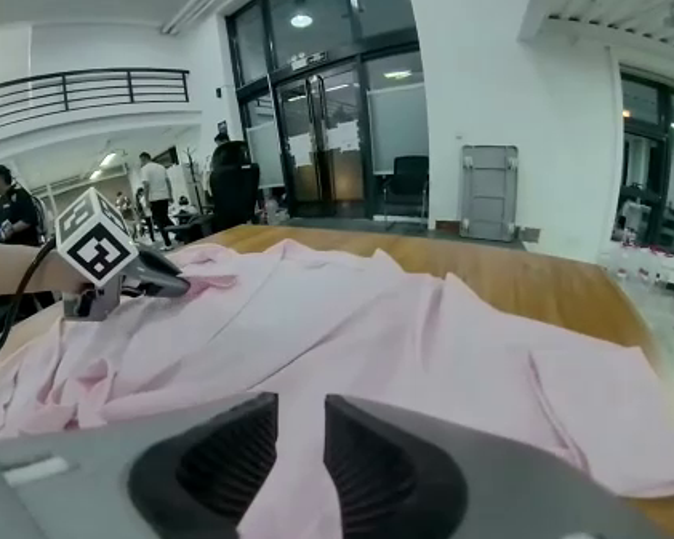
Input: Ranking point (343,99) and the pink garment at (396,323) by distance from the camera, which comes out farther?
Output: point (343,99)
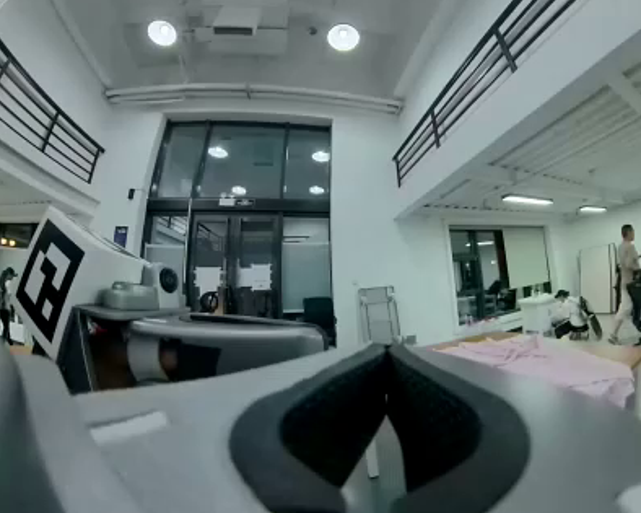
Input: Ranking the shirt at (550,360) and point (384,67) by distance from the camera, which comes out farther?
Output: point (384,67)
